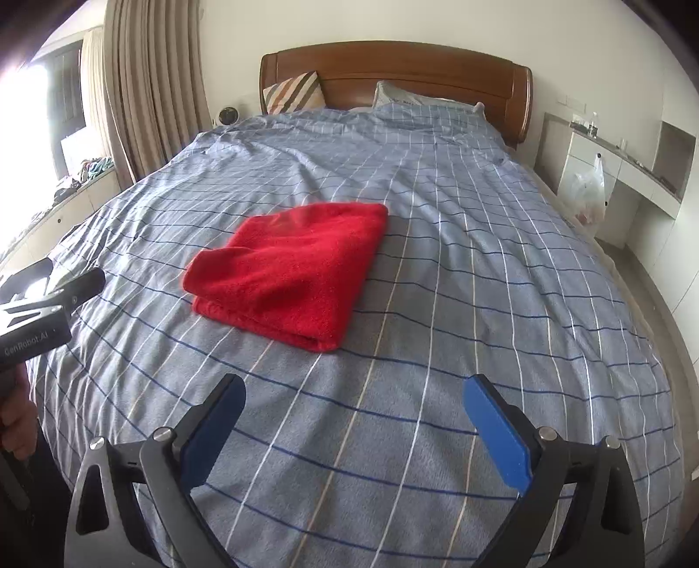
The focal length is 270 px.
**Find the distance between the spot at pixel [257, 436] and the red cloth at pixel [293, 267]. I need it in cm. Leave out the unit.**
16.2

**How far is the spot at pixel [246, 86] from where the picture was taken? I need it in cm. Leave out the unit.**
152.8

**Can you tell me which is farther away, the red cloth at pixel [293, 267] or the spot at pixel [180, 202]?**
spot at pixel [180, 202]

**Estimate how far from the lens the spot at pixel [257, 436] is. I need it in cm. Leave out the unit.**
17.7

